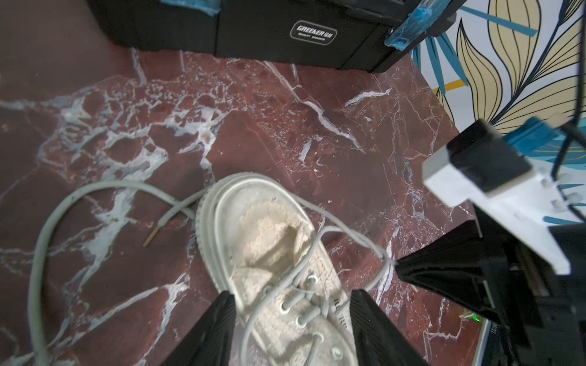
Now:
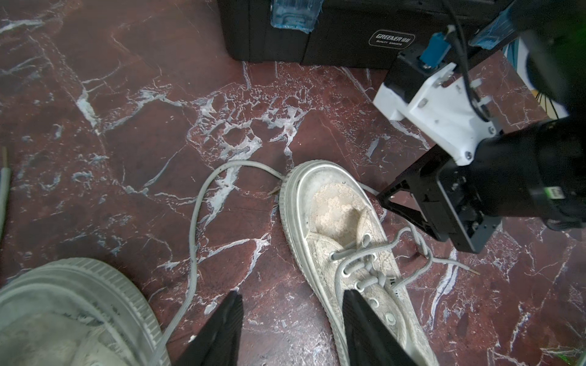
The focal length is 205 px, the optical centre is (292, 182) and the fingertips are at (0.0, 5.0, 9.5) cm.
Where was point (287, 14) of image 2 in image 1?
out of view
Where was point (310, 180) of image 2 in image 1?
[231, 202]
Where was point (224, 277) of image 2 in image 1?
[120, 352]
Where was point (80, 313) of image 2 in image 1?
out of view
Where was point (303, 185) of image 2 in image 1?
[221, 210]
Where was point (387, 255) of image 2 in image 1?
[329, 272]
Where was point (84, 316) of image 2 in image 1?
out of view
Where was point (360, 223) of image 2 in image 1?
[297, 242]
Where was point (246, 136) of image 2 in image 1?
[143, 148]
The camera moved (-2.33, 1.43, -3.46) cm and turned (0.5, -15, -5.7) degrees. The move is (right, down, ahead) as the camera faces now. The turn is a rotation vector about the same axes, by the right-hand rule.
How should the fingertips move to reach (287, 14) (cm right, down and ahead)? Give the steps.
Same point in image 1: out of view, so can't triangulate
Depth by eye ≈ 19.6 cm
Right of the camera ≈ -0.5 cm
Down from the camera ≈ -15.1 cm
From the fingertips = (right, down, depth) - fingertips = (-0.5, -15.1, 19.6) - (0.0, 5.0, 9.5) = (-0.5, -20.1, 10.1) cm
Between the fingers? no
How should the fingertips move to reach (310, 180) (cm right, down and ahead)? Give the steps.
Same point in image 1: (231, 202)
Lens distortion: small
Without the rotation = (231, 202) rotated by (-0.5, 15, 5.7) degrees = (285, 200)
Parallax in x = 285 - 310 = -25 px
Pixels from centre = 285 - 292 = -7 px
Depth = (focal length · move right - pixels from centre · move ahead) / parallax = (205 · (-2.33) - (-7) · (-3.46)) / (-25) = (-477.65 - 24.22) / (-25) = -501.87 / (-25) = 20.1 cm
Right of the camera = (x - centre x) · depth / focal length = (310 - 292) · 20.1 / 205 = 1.8 cm
Down from the camera = (y - centre y) · depth / focal length = (180 - 182) · 20.1 / 205 = -0.2 cm
From the fingertips = (right, down, depth) - fingertips = (1.8, -0.2, 20.1) - (0.0, 5.0, 9.5) = (1.8, -5.2, 10.6) cm
Between the fingers? no
